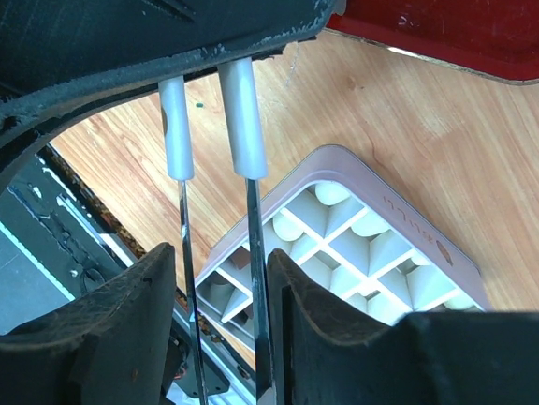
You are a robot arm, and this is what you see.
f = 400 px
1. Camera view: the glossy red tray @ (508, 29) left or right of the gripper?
For the glossy red tray @ (508, 29), it's right.
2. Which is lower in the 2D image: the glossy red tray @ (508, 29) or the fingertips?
In the 2D image, the fingertips appear lower than the glossy red tray @ (508, 29).
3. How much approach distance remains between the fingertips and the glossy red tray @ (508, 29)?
154 millimeters or so.
